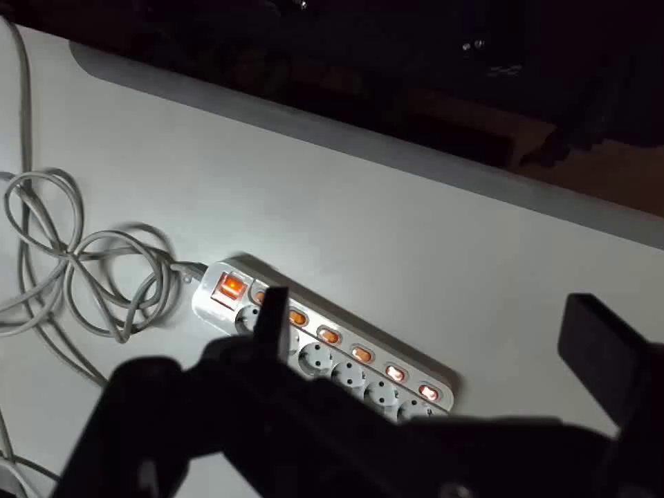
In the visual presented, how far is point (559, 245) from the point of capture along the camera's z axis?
1.847 ft

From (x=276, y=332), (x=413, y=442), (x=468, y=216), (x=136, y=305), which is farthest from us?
(x=136, y=305)

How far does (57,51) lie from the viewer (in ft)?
2.052

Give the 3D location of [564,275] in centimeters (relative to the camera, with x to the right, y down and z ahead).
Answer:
(25.9, 3.0, 56.4)

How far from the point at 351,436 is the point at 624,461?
0.135 ft

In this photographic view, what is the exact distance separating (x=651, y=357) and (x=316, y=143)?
50.3cm

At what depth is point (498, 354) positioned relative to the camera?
57.9 centimetres

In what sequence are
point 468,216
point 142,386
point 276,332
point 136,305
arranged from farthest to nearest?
point 136,305, point 468,216, point 276,332, point 142,386

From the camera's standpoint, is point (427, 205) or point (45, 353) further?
point (45, 353)

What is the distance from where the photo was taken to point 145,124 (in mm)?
617

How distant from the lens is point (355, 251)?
59.3cm

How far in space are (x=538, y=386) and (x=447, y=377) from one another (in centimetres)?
10.2

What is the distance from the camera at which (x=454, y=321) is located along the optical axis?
1.913ft

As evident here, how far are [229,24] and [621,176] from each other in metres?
1.154

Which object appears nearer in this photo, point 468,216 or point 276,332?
point 276,332

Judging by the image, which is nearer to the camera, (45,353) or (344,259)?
(344,259)

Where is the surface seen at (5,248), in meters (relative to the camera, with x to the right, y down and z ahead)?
(-0.419, 0.000, 0.655)

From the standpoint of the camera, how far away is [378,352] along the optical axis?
55.6cm

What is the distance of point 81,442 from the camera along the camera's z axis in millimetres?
88

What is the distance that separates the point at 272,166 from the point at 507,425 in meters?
0.530

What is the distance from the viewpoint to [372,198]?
23.09 inches

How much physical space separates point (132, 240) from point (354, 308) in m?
0.277

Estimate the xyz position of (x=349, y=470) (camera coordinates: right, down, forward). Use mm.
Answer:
(3, 35, 79)
